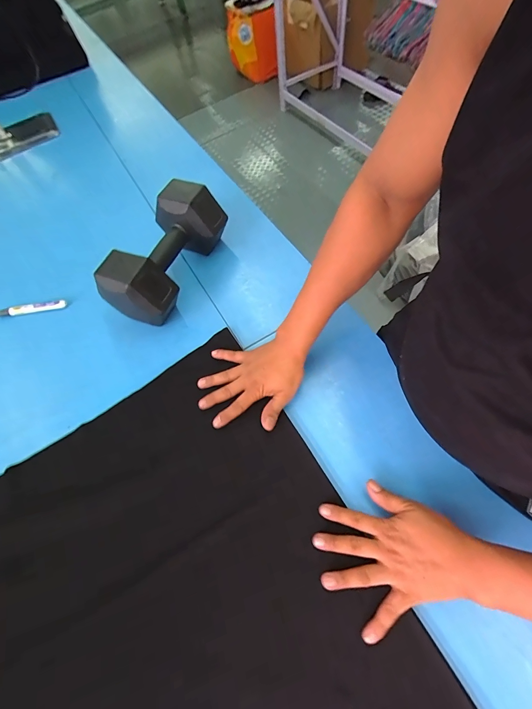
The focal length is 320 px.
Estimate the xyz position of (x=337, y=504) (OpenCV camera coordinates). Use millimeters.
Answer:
(93, 195, 414)

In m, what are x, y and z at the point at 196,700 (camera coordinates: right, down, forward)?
(-0.074, 0.372, 0.342)

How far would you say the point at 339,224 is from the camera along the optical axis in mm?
408

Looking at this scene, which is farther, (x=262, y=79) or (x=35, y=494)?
(x=262, y=79)

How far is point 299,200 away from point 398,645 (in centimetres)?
208.4

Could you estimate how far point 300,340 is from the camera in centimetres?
46.9

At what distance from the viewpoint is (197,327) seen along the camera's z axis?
58.3 centimetres

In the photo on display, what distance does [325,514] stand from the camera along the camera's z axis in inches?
15.97

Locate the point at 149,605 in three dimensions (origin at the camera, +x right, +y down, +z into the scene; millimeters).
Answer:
(-139, 298, 378)

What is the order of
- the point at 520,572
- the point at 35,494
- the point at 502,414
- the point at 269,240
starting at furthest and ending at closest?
the point at 269,240 → the point at 35,494 → the point at 520,572 → the point at 502,414

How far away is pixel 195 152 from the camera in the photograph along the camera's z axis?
88.2cm

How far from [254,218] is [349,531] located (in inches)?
24.21

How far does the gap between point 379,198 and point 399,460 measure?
1.148ft

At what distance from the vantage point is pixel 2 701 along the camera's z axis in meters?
0.347

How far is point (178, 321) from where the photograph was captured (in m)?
0.588

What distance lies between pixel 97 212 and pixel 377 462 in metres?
1.506

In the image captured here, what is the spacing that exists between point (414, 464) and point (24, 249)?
1.562 m

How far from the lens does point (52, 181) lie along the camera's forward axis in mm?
1133

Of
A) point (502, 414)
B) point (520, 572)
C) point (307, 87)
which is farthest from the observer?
point (307, 87)

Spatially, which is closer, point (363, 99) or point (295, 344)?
point (295, 344)

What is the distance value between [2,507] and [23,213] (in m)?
1.163

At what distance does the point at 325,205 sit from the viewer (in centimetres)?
205.2
